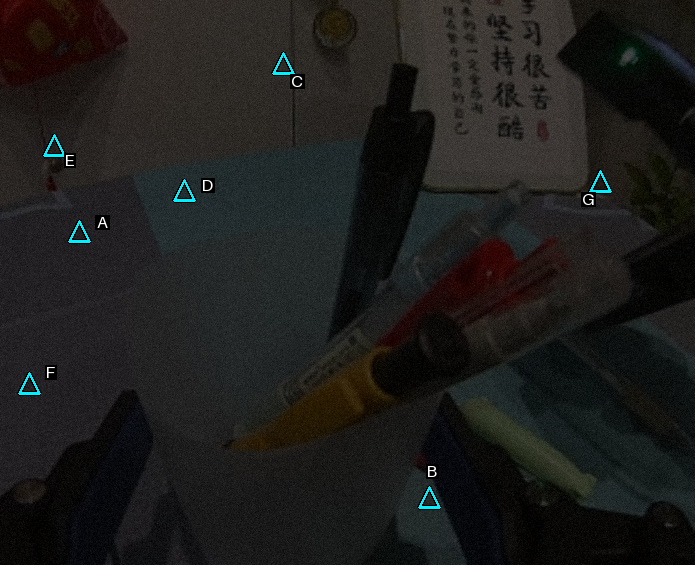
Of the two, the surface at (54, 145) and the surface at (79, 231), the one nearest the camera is the surface at (79, 231).
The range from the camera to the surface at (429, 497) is 159 millimetres.
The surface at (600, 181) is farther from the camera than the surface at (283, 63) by 239 millimetres.
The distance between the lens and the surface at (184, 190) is 358 millimetres.
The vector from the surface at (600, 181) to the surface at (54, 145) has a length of 956 millimetres.
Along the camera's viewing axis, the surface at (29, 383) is 178 millimetres out.
